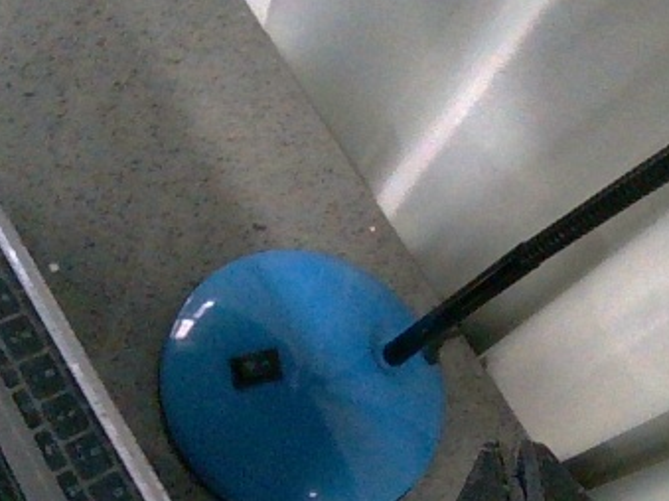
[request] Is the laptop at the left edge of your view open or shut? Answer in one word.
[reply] Open
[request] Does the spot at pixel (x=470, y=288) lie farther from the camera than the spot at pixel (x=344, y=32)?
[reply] No
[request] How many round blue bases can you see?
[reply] There is one round blue base.
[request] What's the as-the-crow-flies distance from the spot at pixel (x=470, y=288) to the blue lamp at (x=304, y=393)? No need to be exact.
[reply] About 94 millimeters
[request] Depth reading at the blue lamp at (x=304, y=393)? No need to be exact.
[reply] About 358 millimeters
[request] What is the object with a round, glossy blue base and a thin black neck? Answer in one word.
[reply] Lamp
